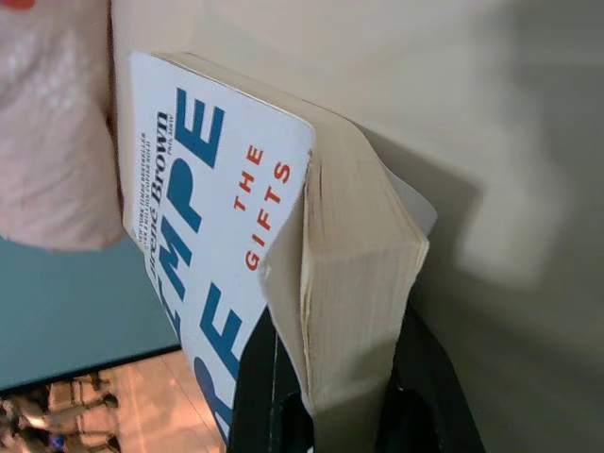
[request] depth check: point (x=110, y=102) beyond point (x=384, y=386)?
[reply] yep
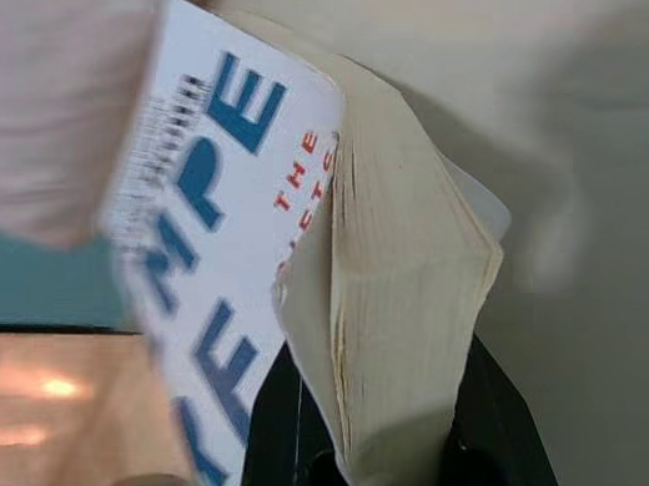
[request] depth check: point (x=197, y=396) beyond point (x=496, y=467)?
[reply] yep
